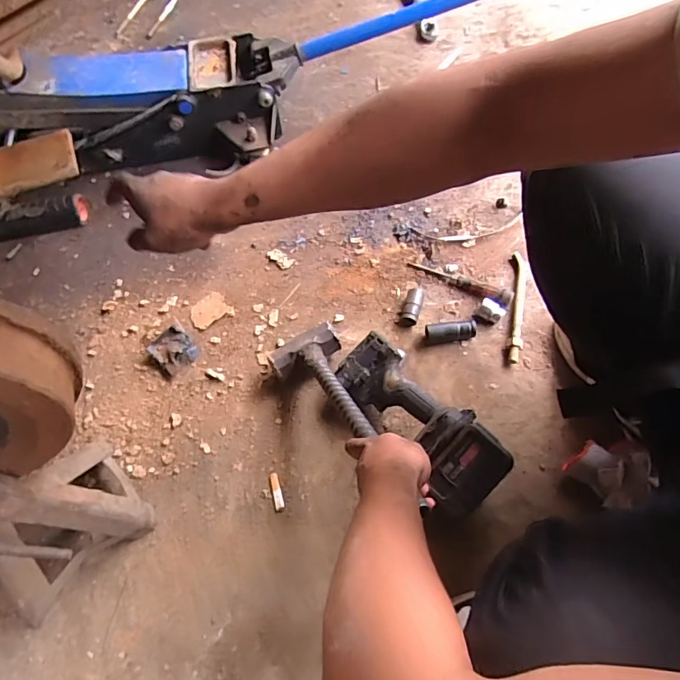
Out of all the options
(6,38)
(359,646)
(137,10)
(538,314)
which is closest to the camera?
(359,646)

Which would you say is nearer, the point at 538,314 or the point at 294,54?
the point at 538,314

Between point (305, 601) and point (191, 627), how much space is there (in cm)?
14.9

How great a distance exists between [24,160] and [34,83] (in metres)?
0.586

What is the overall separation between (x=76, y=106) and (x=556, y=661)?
42.60 inches

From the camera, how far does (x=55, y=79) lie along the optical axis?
0.899 m

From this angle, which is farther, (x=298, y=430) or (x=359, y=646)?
(x=298, y=430)

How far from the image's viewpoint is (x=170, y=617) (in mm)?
618

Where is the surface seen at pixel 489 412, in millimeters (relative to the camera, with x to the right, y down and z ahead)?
(226, 109, 730)

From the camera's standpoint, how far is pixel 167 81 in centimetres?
92.4

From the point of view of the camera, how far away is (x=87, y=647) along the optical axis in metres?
0.604

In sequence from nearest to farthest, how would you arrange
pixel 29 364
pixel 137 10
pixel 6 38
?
pixel 6 38, pixel 29 364, pixel 137 10

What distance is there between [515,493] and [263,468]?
0.362 meters

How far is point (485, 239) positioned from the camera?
2.859 feet

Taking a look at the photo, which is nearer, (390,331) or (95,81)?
(390,331)

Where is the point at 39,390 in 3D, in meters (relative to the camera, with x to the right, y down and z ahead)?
(-0.265, 0.045, 0.424)

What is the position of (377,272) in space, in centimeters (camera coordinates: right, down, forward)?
(6.7, -12.0, 86.4)

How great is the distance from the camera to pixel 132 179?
43.8 centimetres

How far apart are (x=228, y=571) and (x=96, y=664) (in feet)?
0.605

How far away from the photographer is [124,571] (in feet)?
2.119

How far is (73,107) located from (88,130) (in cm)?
4.5

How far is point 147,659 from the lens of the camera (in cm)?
59.8

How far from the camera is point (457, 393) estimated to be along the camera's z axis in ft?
2.461
